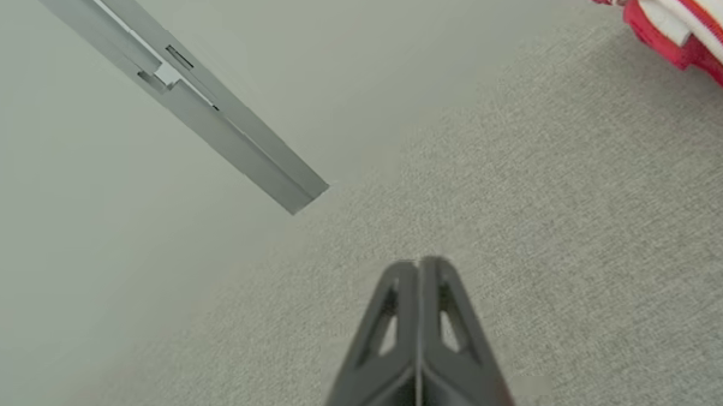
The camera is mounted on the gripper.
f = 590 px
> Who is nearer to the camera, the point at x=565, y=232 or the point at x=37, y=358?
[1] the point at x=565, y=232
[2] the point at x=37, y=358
1
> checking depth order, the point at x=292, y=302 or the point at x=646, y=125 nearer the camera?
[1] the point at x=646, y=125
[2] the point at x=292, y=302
1
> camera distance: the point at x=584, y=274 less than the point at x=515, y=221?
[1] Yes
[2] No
1
